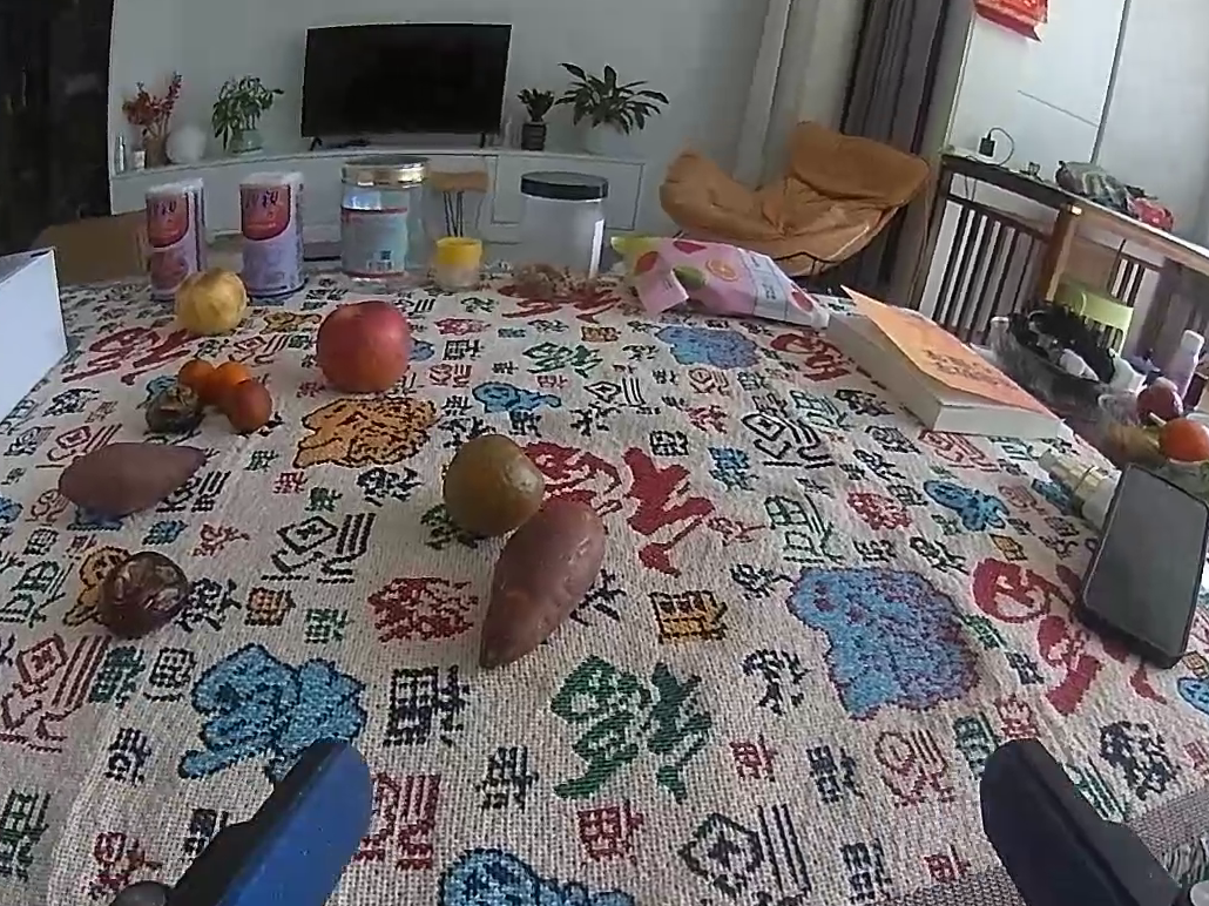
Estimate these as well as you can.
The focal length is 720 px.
From the viewpoint of this photo, the sweet potato seen at x=553, y=558 is eleven inches away.
Of the apple seen at x=364, y=345 and the phone, the shallower in depth is the phone.
